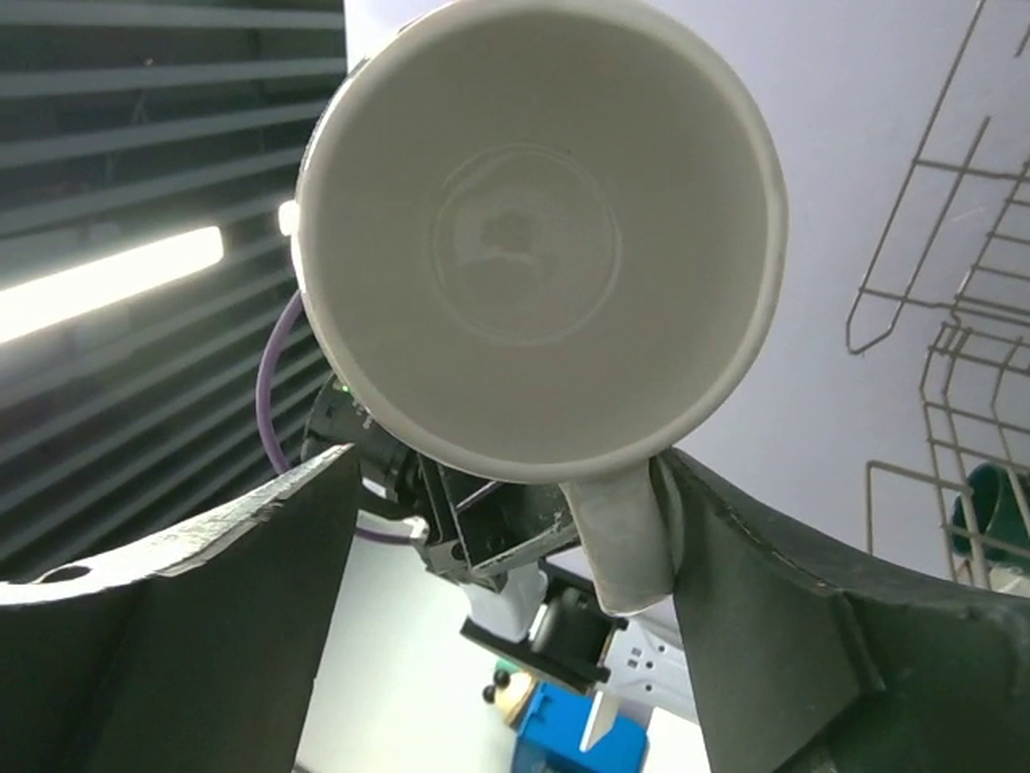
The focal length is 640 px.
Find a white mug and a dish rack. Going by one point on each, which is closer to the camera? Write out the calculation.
White mug: pixel (541, 234), depth: about 14.0 cm
Dish rack: pixel (974, 385), depth: about 62.9 cm
Depths: 14.0 < 62.9
Answer: white mug
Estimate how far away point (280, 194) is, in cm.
252.0
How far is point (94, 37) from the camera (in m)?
1.65
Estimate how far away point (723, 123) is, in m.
0.11
